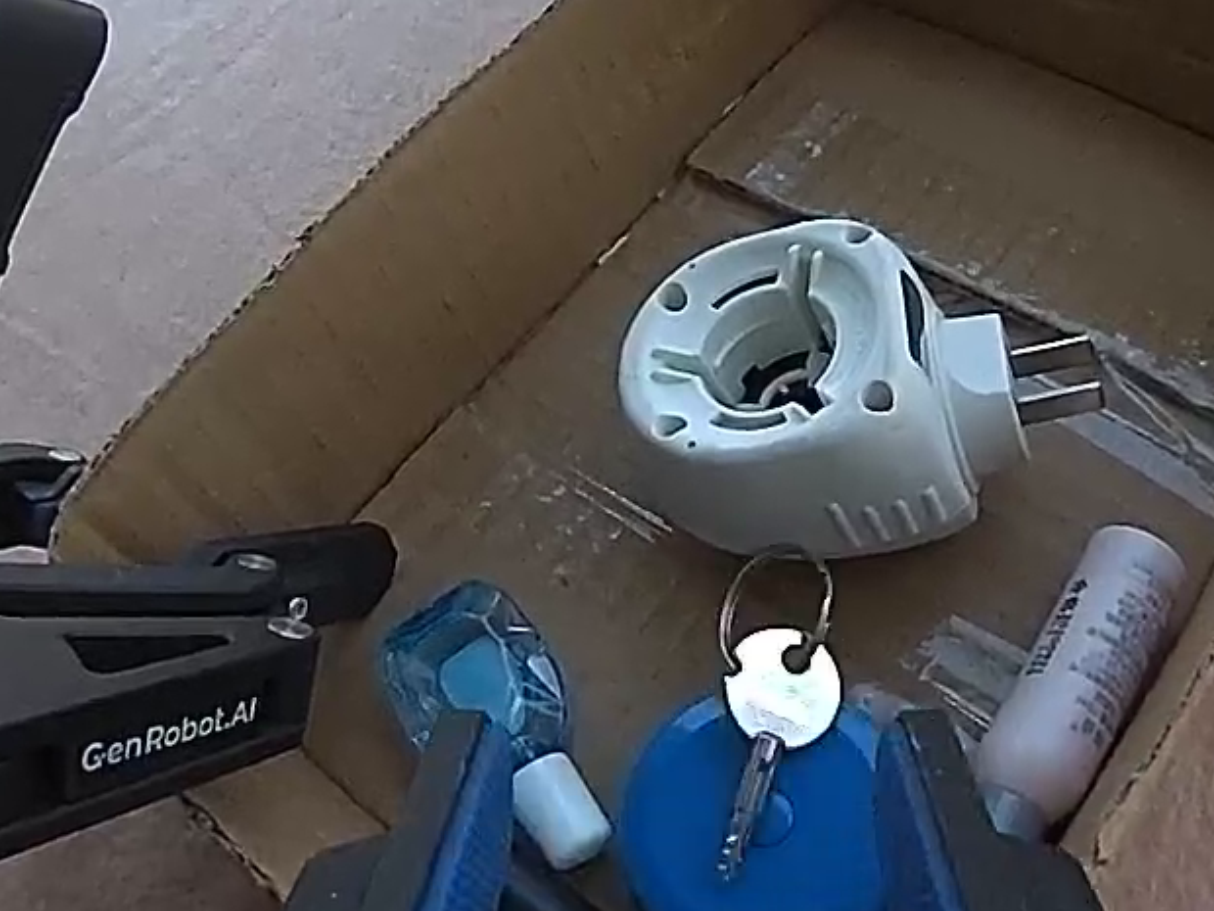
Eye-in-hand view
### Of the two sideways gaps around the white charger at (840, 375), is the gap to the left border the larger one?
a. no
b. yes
b

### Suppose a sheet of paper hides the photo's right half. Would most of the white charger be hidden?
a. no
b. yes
b

